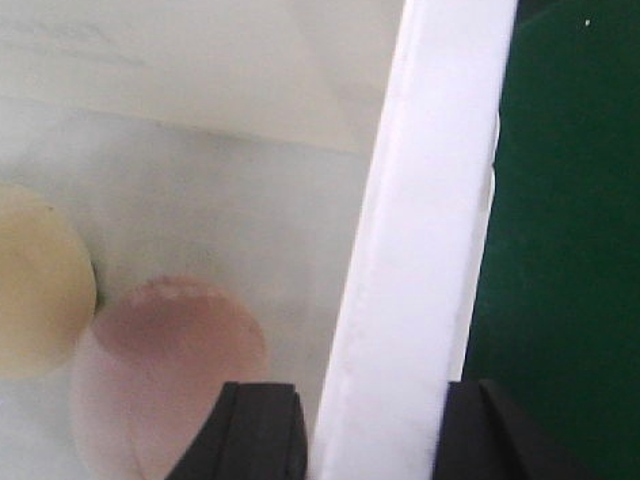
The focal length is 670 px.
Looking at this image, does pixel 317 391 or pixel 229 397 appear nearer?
pixel 229 397

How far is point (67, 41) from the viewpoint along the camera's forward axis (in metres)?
0.257

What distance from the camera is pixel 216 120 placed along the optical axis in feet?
1.085

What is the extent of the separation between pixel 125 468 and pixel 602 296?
0.814ft

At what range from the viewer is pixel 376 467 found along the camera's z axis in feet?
0.286

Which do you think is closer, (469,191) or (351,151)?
(469,191)

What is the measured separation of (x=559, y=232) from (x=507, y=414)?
28.9 centimetres

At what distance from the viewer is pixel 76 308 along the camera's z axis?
0.997 ft

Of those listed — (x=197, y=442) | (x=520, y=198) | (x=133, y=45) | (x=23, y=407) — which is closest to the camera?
(x=197, y=442)

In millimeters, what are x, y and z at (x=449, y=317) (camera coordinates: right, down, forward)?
(18, 11, 93)

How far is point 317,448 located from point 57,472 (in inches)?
10.54

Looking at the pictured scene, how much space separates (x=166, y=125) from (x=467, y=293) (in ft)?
0.940

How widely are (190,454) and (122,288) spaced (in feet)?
0.841

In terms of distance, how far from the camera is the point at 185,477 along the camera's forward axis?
0.279 ft

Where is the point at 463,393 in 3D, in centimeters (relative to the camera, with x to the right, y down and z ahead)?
(2.2, 2.4, 10.2)

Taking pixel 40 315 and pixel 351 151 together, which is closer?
pixel 40 315

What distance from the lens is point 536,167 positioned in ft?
1.239

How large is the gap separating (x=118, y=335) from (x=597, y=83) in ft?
0.988

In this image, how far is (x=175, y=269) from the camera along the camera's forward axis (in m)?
0.335

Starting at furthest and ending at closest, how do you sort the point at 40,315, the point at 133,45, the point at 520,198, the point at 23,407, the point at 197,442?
the point at 520,198, the point at 23,407, the point at 40,315, the point at 133,45, the point at 197,442

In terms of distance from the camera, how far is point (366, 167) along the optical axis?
33.7cm

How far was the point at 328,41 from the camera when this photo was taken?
20.6cm

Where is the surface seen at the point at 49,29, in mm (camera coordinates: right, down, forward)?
(-96, -75, 248)
